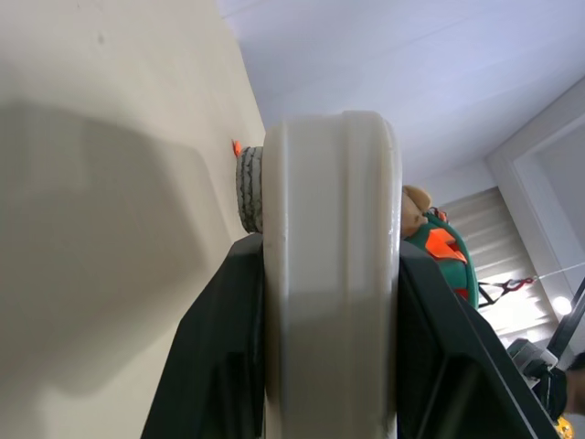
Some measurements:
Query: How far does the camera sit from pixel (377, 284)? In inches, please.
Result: about 2.6 inches
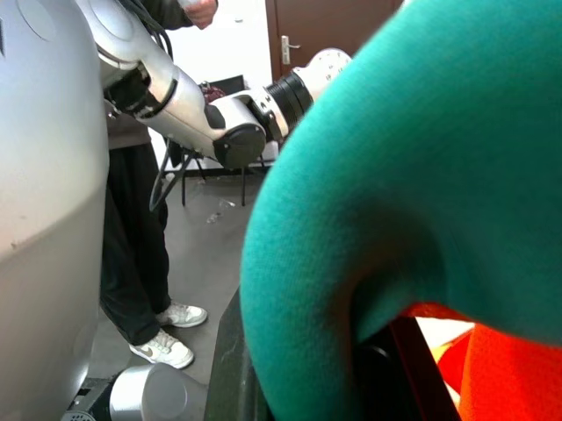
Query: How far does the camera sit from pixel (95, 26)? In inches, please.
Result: about 9.8 inches
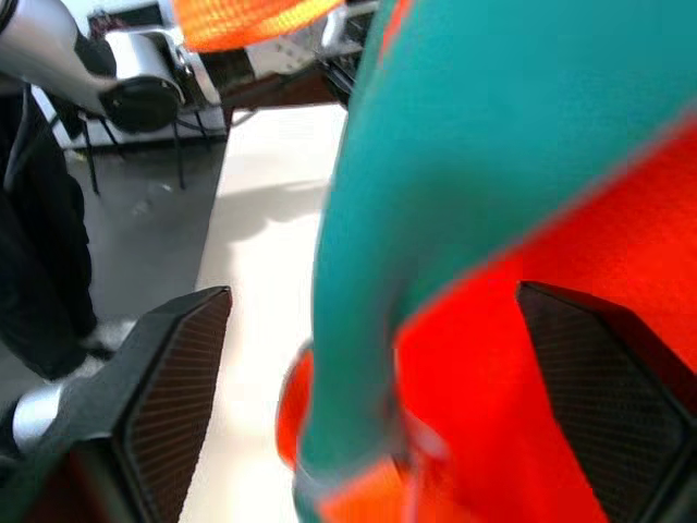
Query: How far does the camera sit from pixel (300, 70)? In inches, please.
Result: about 13.9 inches
